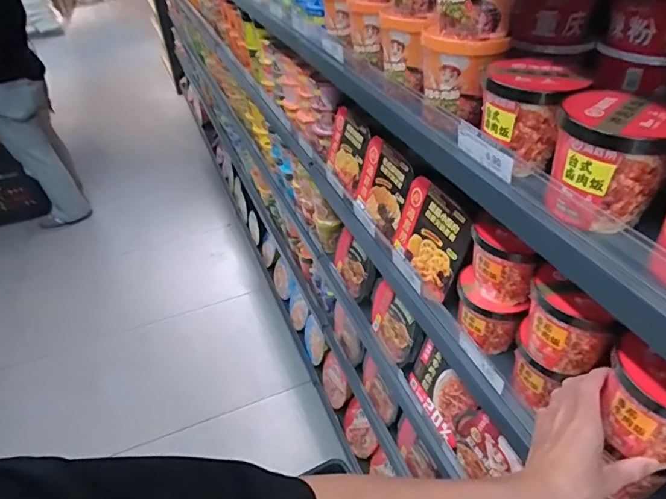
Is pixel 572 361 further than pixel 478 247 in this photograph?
No

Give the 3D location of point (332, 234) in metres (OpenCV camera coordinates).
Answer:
(-0.001, -0.045, 1.377)

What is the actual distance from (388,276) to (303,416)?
3.724 feet

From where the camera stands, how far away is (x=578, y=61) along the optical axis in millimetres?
690

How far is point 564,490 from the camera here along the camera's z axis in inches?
16.10

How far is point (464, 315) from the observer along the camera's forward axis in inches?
27.73

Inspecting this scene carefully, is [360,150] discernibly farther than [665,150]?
Yes

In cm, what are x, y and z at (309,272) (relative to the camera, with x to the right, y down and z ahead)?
(-8.8, 8.6, 175.0)

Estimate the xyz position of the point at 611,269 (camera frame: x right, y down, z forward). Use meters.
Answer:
(0.283, 0.020, 0.470)

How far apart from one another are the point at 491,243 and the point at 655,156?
0.26 meters

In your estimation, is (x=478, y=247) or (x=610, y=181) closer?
(x=610, y=181)

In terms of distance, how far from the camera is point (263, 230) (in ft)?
7.92

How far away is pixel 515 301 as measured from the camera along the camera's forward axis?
25.36 inches

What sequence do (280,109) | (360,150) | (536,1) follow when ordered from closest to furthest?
(536,1)
(360,150)
(280,109)

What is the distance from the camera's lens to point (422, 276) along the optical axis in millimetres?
811

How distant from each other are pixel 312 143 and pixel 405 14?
65.7 centimetres

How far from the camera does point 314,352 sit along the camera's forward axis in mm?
1842

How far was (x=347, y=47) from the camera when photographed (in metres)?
0.88

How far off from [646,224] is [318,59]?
799mm

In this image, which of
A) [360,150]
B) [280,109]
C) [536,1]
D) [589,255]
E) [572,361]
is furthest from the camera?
[280,109]

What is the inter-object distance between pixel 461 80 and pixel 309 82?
682 millimetres

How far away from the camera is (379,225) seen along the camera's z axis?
942 mm

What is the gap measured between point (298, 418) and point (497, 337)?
1.49 m
